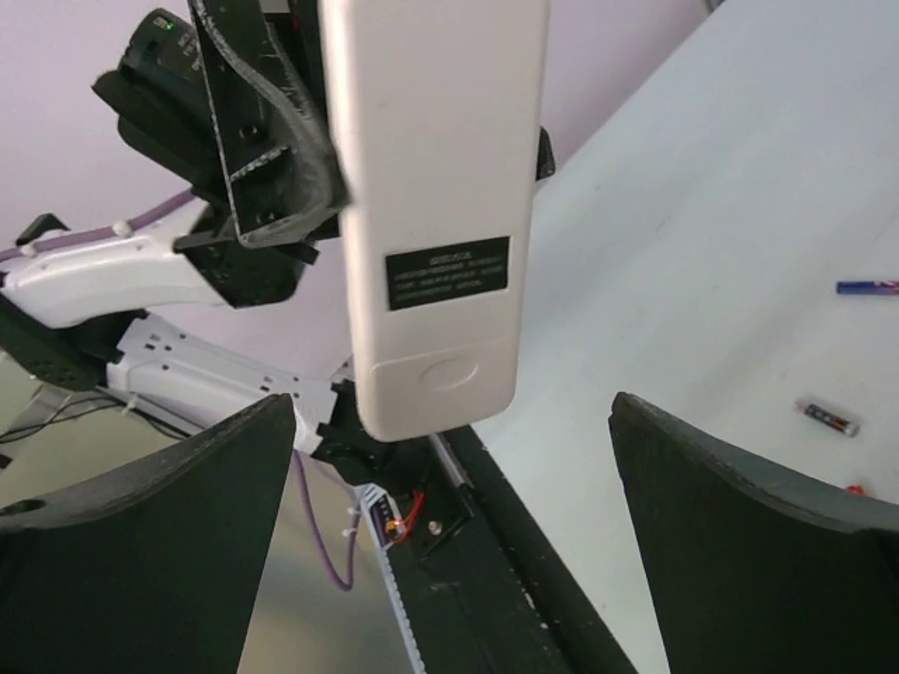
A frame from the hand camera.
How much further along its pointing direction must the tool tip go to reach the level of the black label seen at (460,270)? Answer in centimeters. Roughly 3 centimeters
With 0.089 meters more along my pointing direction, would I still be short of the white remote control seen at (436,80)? No
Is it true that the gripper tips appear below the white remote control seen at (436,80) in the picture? Yes
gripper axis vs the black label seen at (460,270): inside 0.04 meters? Yes
